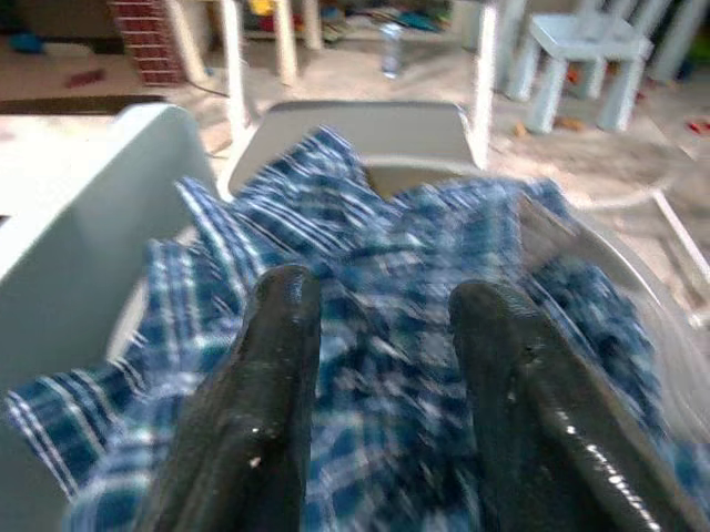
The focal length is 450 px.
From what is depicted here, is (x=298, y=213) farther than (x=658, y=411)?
Yes

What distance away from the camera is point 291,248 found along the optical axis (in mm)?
258

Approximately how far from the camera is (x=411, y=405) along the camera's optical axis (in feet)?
0.51

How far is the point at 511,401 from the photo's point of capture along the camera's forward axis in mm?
68

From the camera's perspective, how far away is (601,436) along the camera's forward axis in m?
0.06

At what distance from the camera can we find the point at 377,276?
0.713ft

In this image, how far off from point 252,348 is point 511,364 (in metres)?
0.04

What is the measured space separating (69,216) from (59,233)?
1.2cm

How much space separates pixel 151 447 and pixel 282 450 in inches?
4.49

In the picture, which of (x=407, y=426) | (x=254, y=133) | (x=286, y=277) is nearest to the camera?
(x=286, y=277)

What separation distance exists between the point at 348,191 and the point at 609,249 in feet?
0.55

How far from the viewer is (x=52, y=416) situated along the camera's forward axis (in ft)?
0.56

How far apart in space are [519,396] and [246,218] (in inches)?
9.15

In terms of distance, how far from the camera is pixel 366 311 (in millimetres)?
195

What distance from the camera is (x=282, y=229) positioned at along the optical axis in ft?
0.87

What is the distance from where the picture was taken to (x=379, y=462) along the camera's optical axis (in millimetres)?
145

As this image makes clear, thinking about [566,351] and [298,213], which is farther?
[298,213]

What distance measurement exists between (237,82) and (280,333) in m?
0.80

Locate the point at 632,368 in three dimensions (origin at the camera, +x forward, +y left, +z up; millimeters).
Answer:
(199, -121, -46)

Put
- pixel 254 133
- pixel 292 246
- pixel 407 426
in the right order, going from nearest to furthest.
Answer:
pixel 407 426
pixel 292 246
pixel 254 133

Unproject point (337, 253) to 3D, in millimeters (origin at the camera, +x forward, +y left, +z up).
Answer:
(247, 12, 7)

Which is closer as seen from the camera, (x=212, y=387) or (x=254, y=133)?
(x=212, y=387)

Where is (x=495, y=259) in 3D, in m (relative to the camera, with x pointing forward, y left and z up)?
(0.212, -0.064, 0.003)
